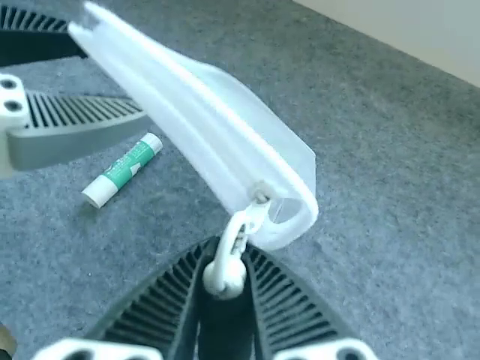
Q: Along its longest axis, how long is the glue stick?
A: about 8.3 centimeters
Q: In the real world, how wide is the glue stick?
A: about 1.9 centimeters
